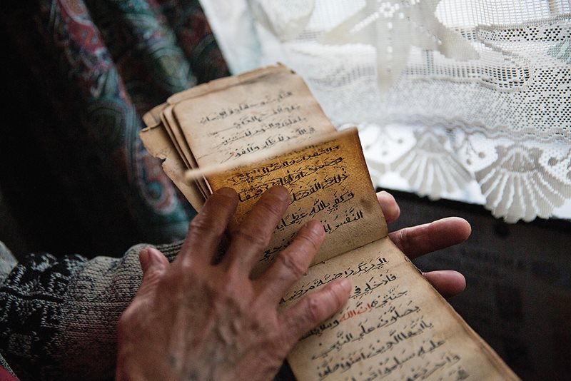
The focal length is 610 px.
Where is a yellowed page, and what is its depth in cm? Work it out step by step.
Location: (315, 194)
Endpoints: (208, 180), (377, 202)
Size in the image = sqrt((377 - 208)^2 + (202 - 180)^2) = 170 px
Actual size ≈ 11.5 cm
Distance from the camera = focal length * actual size / size in the image = 610 * 11.5 / 170 = 41.3 cm
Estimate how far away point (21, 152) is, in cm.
60.7
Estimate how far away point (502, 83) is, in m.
0.407
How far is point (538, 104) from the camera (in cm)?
40.0
